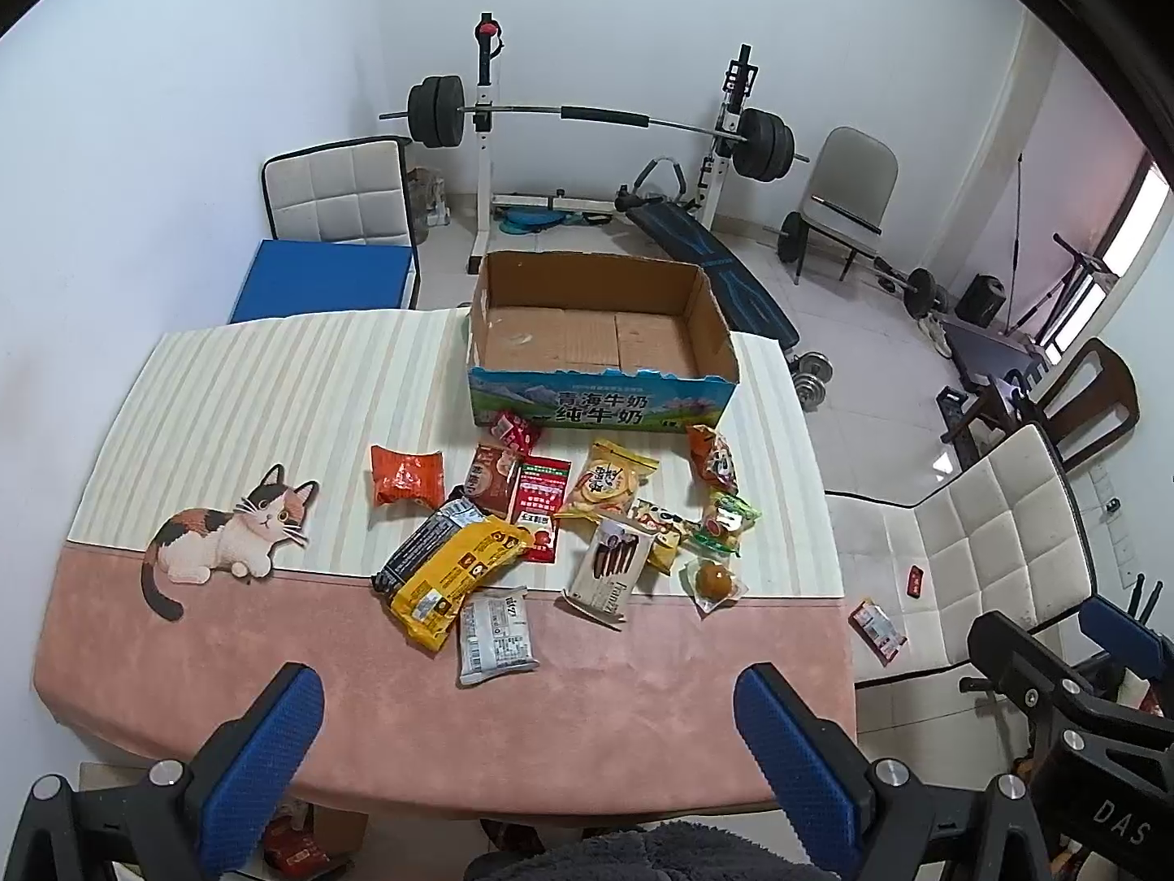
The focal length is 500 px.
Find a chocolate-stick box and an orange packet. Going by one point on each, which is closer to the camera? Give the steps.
Chocolate-stick box: pixel (606, 570), depth ≈ 52.2 cm
Orange packet: pixel (405, 477), depth ≈ 58.5 cm
Compare the depths: 52.2 < 58.5
Closer to the camera: chocolate-stick box
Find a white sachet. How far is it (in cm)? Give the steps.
Position in the image: (495, 635)
Edges: (482, 595), (499, 675)
Size in pixels = √((499 − 482)² + (675 − 595)²) = 82 px
Real size ≈ 8.9 cm
Distance from the camera = focal length × real size / size in pixels = 500 × 8.9 / 82 = 54.3 cm
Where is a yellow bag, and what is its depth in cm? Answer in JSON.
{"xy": [456, 577], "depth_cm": 51.7}
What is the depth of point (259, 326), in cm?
74.9
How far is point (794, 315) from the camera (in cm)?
184.1
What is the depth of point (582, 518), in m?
0.590
